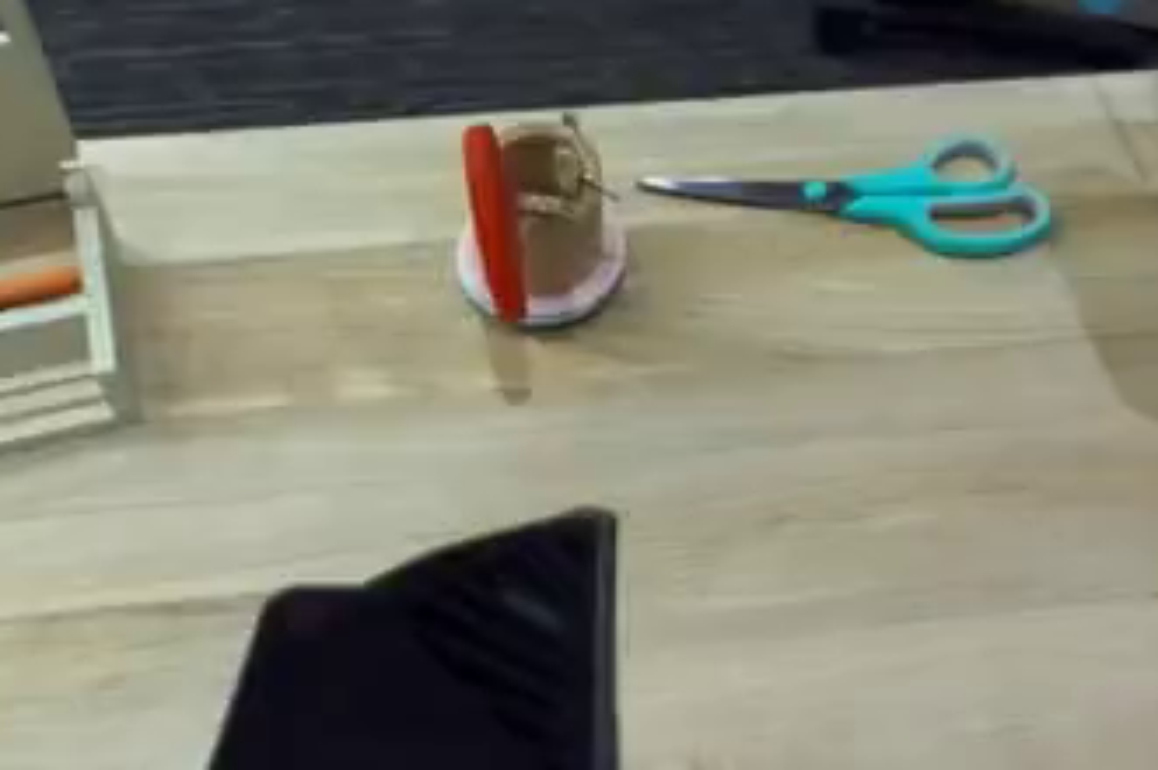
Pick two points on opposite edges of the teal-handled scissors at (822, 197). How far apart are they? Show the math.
Real span ≈ 18.1 cm
Endpoints: (687, 197), (1044, 197)
Span in pixels = 1044 − 687 = 357 px
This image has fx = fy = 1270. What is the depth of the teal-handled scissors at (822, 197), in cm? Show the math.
Depth = focal length × real span ÷ span in pixels = 1270 × 18.1 ÷ 357 = 64.4 cm
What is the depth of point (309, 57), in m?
1.955
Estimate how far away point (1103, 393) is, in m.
0.598
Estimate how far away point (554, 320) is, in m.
0.595
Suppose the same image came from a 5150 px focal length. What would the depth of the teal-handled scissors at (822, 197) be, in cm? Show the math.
Depth = focal length × real span ÷ span in pixels = 5150 × 18.1 ÷ 357 = 261.1 cm
